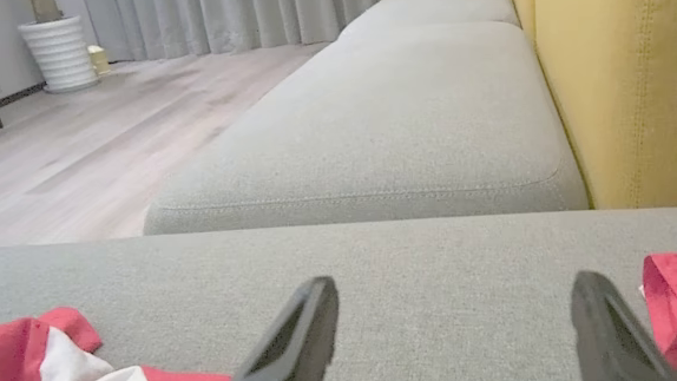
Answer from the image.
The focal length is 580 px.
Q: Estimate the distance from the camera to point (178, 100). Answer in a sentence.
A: As far as I can tell, point (178, 100) is 294.3 cm from the camera.
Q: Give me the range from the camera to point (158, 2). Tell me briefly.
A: Looking through the camera, point (158, 2) is about 416.7 cm away.
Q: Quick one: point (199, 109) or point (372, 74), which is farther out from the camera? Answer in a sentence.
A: From the camera's viewpoint, the farther of point (372, 74) and point (199, 109) is point (199, 109).
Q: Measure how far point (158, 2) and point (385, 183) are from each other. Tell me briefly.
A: Straight-line distance, point (158, 2) to point (385, 183): 386.3 cm.
